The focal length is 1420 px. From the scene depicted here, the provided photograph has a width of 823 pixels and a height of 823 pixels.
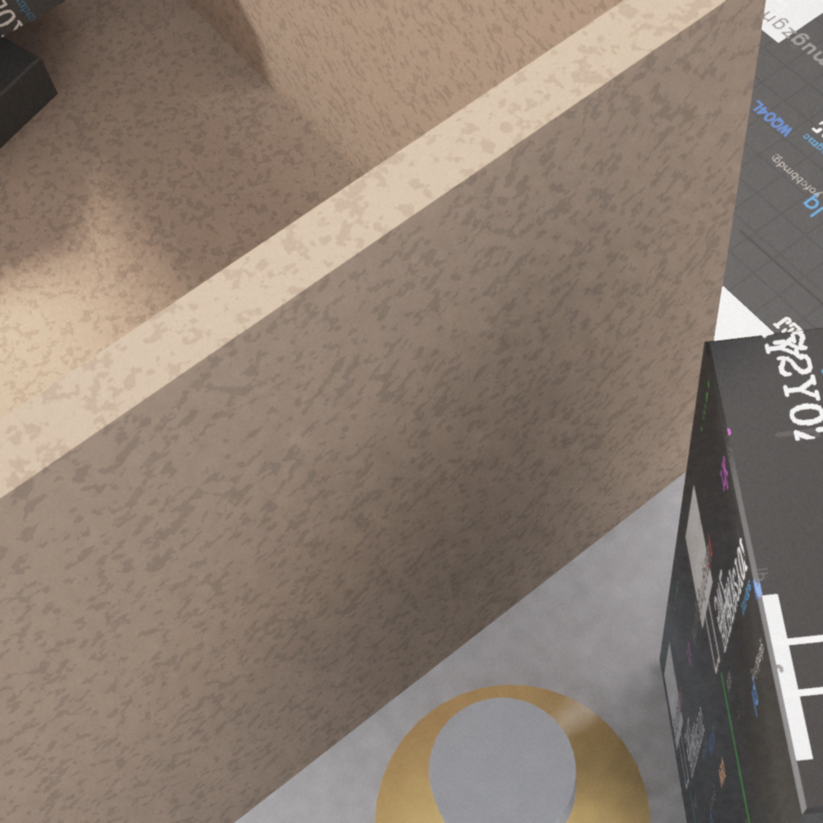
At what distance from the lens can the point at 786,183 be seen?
4.314 feet

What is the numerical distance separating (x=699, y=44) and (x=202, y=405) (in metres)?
0.122

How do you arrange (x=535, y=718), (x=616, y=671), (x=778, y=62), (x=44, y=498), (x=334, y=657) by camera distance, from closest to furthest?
(x=44, y=498), (x=535, y=718), (x=334, y=657), (x=616, y=671), (x=778, y=62)

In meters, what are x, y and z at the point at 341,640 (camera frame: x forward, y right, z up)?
(0.385, -0.019, -0.062)

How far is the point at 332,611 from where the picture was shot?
367 millimetres

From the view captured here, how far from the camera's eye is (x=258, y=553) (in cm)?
31.8

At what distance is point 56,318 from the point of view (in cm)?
52.6

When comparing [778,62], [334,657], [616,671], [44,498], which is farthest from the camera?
[778,62]

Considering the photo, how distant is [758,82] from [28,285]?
39.55 inches

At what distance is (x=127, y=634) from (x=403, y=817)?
0.243ft

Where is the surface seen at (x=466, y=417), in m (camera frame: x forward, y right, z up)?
(0.337, 0.013, -0.001)

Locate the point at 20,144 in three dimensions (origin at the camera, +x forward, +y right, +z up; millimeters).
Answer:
(569, -157, 107)

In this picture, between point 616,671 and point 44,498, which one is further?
point 616,671

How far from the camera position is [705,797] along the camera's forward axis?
1.192 feet

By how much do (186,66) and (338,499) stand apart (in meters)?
0.311

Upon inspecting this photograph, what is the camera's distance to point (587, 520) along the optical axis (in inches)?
17.48

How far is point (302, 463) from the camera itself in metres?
0.302

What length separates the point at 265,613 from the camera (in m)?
0.342

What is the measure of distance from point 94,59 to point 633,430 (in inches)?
11.87

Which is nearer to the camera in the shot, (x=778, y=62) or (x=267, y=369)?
(x=267, y=369)

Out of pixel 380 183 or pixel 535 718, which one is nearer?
pixel 380 183

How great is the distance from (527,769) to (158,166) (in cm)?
33.8

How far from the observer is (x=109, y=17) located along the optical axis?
59.8 cm
